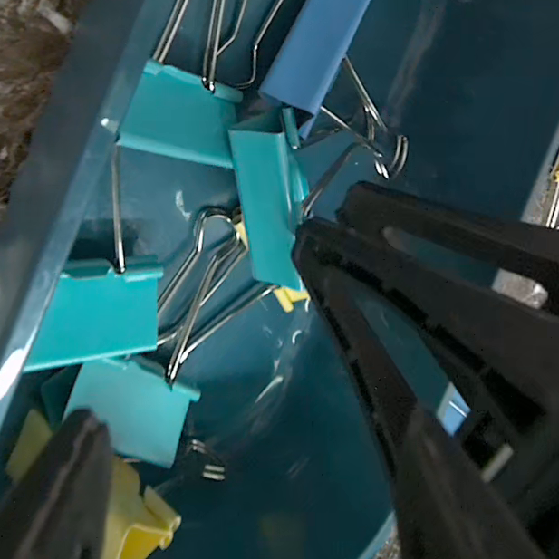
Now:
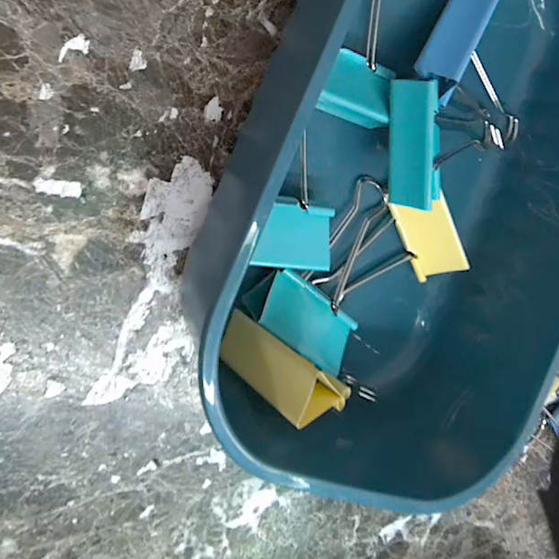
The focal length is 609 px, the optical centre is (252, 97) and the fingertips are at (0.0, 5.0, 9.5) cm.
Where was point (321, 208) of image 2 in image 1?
[143, 268]
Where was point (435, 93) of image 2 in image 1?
[289, 135]
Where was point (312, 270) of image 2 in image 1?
[127, 353]
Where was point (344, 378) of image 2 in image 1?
[184, 464]
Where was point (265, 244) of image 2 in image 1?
[48, 339]
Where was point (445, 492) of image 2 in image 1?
out of view
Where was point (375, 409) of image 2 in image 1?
[219, 487]
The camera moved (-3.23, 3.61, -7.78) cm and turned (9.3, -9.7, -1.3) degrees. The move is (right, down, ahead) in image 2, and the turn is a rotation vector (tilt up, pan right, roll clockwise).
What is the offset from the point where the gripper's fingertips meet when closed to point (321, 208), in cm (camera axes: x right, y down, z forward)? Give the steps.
Same point in image 1: (143, 268)
Lens distortion: small
Without the rotation = (143, 268) rotated by (-9.3, 9.7, 1.3) degrees = (239, 375)
Disparity in y = 375 - 208 = 167 px
Pixels from centre = 375 - 97 = 278 px
Depth = (focal length × move down - pixels from centre × move ahead) / disparity = (609 × 3.61 - 278 × (-7.78)) / 167 = (2198.49 - (-2162.84)) / 167 = 4361.33 / 167 = 26.1 cm
Right of the camera ≈ 3.0 cm
Down from the camera ≈ 4.5 cm
From the fingertips = (right, down, depth) - fingertips = (3.0, 4.5, 26.1) - (0.0, 5.0, 9.5) = (3.0, -0.5, 16.6) cm
Would the fingertips close on that exact spot? no
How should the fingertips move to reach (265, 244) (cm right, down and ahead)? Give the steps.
Same point in image 1: (48, 339)
Lens distortion: small
Without the rotation = (48, 339) rotated by (-9.3, 9.7, 1.3) degrees = (139, 445)
Disparity in y = 445 - 244 = 201 px
Pixels from centre = 445 - 97 = 348 px
Depth = (focal length × move down - pixels from centre × move ahead) / disparity = (609 × 3.61 - 348 × (-7.78)) / 201 = (2198.49 - (-2707.44)) / 201 = 4905.93 / 201 = 24.4 cm
Right of the camera ≈ 0.6 cm
Down from the camera ≈ 5.5 cm
From the fingertips = (right, down, depth) - fingertips = (0.6, 5.5, 24.4) - (0.0, 5.0, 9.5) = (0.6, 0.5, 14.9) cm
Would the fingertips close on that exact spot? no
